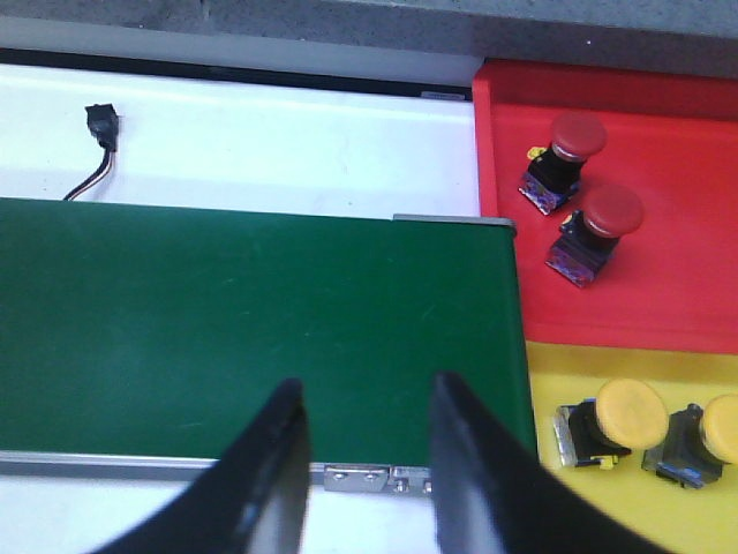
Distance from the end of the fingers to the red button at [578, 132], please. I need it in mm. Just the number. 331
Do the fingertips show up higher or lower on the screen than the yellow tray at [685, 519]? higher
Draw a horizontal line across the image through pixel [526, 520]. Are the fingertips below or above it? above
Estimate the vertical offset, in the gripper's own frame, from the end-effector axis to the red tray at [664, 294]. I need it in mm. 96 down
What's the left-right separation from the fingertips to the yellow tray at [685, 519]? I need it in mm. 188 to the right
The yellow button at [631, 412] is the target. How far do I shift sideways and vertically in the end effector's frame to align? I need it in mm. 134 to the right; 106 down
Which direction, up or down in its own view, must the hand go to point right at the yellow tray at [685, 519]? down
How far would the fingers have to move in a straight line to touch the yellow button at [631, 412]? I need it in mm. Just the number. 231
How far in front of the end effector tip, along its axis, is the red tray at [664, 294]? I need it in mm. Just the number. 286
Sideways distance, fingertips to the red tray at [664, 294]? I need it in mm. 212 to the right
